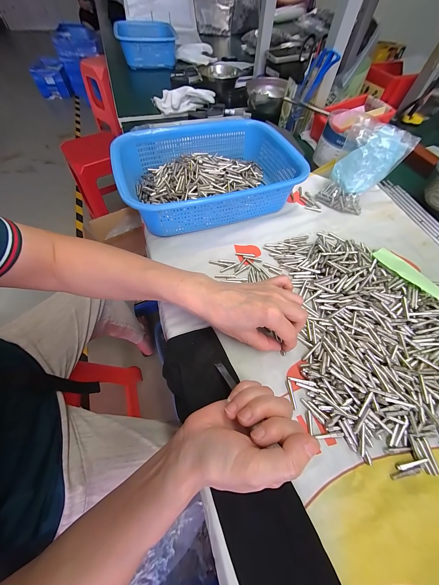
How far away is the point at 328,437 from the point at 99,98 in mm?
2759

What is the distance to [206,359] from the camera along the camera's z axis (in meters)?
0.240

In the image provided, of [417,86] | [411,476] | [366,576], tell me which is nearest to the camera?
[366,576]

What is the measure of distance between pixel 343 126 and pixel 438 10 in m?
0.743

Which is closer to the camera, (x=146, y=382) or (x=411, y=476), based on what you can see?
(x=411, y=476)

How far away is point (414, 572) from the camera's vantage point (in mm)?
161

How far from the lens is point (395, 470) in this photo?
0.639ft

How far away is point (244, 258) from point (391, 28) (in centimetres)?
108.6

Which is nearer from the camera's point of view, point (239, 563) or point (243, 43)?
point (239, 563)

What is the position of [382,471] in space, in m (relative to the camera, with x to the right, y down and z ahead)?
(0.152, 0.168, 0.194)

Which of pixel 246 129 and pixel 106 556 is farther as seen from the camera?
pixel 246 129

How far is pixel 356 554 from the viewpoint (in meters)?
0.167

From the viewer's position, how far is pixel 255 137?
1.330 ft

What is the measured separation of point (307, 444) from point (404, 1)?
124.6cm

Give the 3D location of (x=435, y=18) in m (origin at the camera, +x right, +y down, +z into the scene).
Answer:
(0.701, -0.893, 0.667)

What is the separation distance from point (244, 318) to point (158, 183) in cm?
30.6

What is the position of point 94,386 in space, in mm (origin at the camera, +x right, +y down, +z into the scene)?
(-285, 213, 477)

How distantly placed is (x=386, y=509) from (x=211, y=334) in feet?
0.721

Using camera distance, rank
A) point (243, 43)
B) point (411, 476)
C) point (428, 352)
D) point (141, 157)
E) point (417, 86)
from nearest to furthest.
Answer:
point (411, 476) < point (428, 352) < point (141, 157) < point (417, 86) < point (243, 43)

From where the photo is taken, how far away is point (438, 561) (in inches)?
6.45

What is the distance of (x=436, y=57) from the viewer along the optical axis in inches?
18.69

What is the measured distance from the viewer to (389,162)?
32.9cm

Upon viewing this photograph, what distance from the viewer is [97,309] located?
59.6cm
